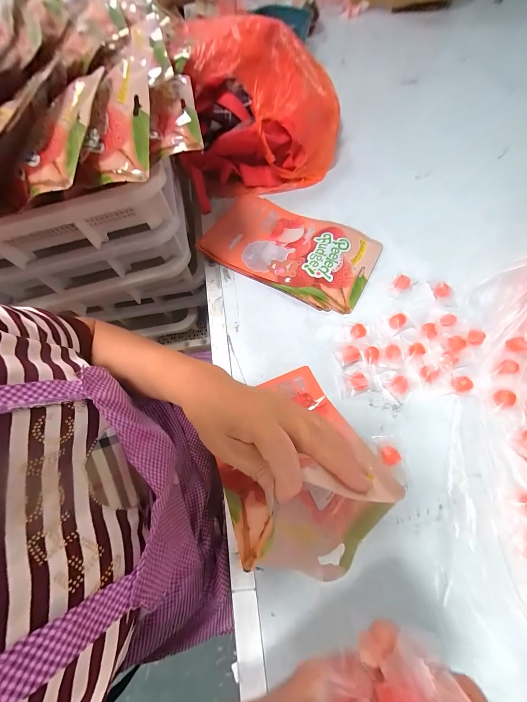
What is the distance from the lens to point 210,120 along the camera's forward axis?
17.80 inches

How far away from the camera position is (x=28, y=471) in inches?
6.61

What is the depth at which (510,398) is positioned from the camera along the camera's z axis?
305mm

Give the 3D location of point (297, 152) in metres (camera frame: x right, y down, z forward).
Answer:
(0.063, -0.365, 0.470)

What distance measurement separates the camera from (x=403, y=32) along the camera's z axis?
1.837 ft

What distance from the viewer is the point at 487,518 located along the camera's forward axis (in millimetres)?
268

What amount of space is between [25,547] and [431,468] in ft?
1.19

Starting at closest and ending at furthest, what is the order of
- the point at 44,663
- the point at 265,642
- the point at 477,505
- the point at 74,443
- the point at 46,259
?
the point at 44,663, the point at 74,443, the point at 265,642, the point at 477,505, the point at 46,259

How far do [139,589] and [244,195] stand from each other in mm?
559

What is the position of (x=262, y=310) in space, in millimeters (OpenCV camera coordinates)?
(-2, -63, 398)

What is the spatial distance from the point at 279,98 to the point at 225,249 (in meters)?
0.28

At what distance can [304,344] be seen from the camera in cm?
36.3

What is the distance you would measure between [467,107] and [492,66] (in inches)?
2.36

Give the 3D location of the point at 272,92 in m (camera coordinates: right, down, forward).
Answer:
(0.016, -0.441, 0.436)

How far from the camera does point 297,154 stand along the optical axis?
0.47 metres

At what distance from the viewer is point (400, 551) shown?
0.860 ft

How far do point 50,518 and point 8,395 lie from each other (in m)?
0.09

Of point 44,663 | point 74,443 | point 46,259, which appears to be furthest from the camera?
point 46,259

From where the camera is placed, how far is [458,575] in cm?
25.4

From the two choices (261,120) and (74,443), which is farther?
(261,120)

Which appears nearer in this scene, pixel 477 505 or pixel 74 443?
pixel 74 443

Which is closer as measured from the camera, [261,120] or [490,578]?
[490,578]

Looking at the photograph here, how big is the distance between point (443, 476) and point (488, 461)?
55 mm
